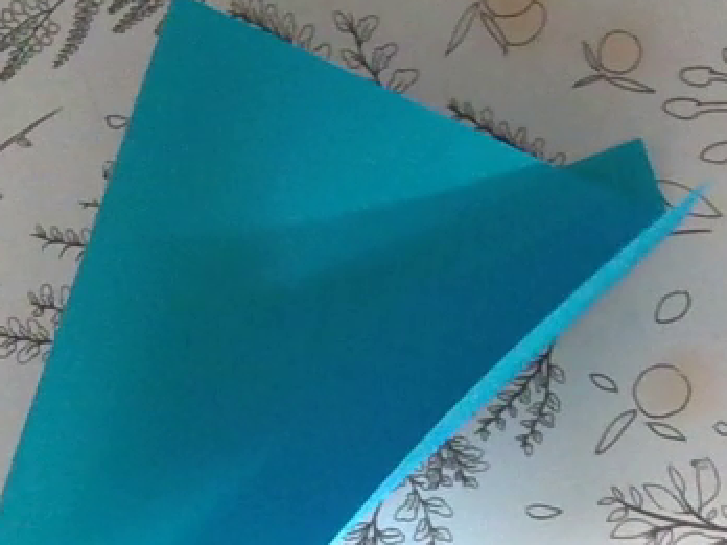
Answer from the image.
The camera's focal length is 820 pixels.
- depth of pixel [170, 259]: 14.1 cm
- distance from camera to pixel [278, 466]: 13.7 cm
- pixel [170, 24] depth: 14.3 cm
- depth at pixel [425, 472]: 13.7 cm
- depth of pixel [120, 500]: 13.9 cm
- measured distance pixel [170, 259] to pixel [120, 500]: 4.3 cm
